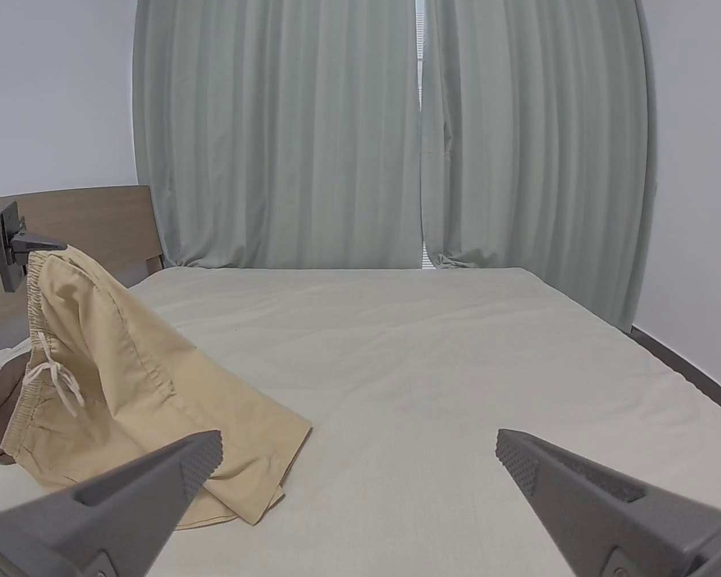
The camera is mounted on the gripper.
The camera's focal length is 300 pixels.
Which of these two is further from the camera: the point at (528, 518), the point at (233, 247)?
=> the point at (233, 247)
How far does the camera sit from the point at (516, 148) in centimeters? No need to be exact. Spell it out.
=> one hundred twenty-four centimetres
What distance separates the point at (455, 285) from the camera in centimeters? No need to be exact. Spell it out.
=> one hundred eighteen centimetres
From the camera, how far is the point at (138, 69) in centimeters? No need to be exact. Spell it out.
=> one hundred twelve centimetres
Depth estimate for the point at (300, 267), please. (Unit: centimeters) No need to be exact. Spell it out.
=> one hundred fifty-two centimetres
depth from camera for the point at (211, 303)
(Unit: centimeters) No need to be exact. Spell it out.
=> one hundred centimetres
